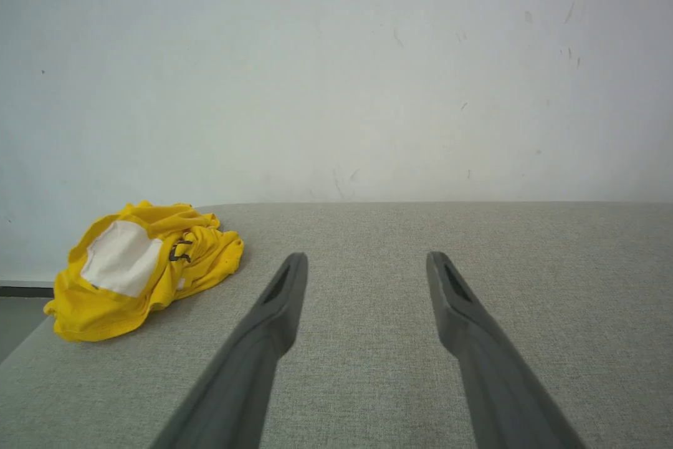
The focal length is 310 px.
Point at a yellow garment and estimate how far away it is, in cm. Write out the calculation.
Pixel: (154, 254)
Endpoints: (109, 215), (161, 309)
Size in the image = sqrt((161 - 109)**2 + (309 - 215)**2) = 107 px
True size ~ 9.3 cm
Distance = focal length * true size / size in the image = 310 * 9.3 / 107 = 26.9 cm
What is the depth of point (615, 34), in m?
0.471
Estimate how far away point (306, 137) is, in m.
0.581
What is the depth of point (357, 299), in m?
0.291
